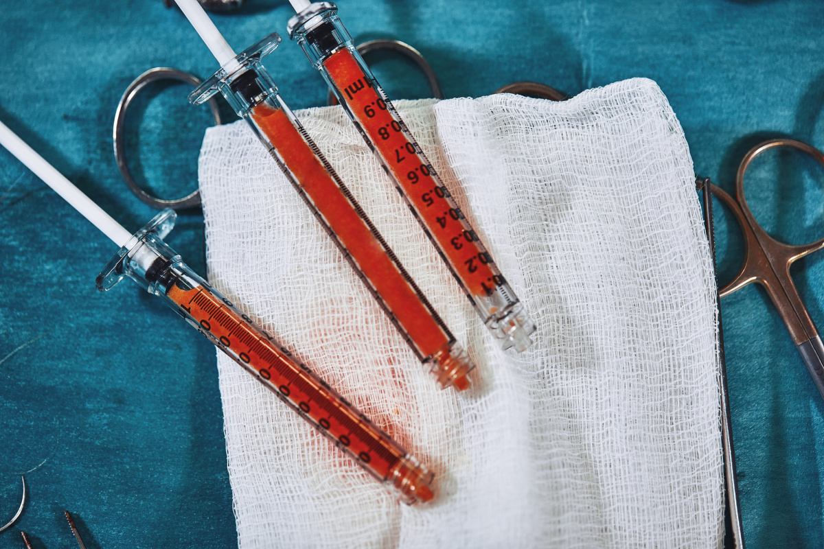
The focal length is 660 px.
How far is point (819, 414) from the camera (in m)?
0.166
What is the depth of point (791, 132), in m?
0.174
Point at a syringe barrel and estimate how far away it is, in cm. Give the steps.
Position in the image: (340, 215)
Endpoints: (236, 71), (464, 388)
Apparent size = √((464 - 236)² + (388 - 71)²) = 390 px
Actual size ≈ 8.2 cm
Distance = focal length · actual size / apparent size = 660 · 8.2 / 390 = 13.9 cm
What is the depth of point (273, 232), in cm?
15.0
